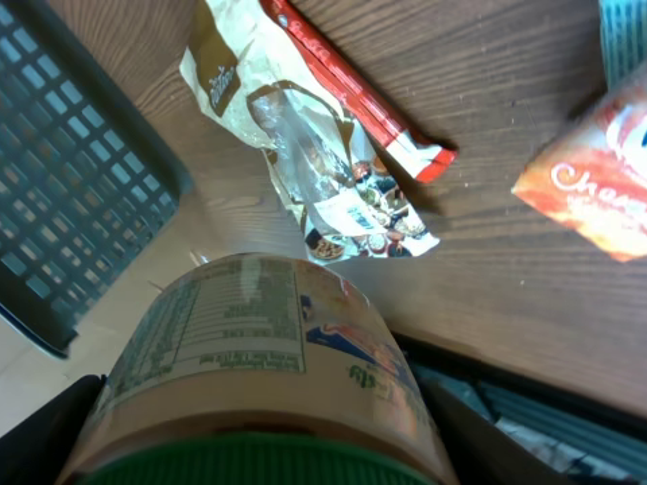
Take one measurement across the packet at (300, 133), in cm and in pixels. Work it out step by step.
True size ~ 22.8 cm
Edge pixels: (192, 35), (429, 249)
Apparent size = sqrt((429 - 192)**2 + (249 - 35)**2) = 319 px
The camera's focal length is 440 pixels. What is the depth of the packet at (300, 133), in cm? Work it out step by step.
Depth = focal length * true size / apparent size = 440 * 22.8 / 319 = 31.4 cm
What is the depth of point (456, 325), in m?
0.38
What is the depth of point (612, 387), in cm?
29.1
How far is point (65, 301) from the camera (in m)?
0.51
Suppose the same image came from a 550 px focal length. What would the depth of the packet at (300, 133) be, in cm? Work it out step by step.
Depth = focal length * true size / apparent size = 550 * 22.8 / 319 = 39.3 cm
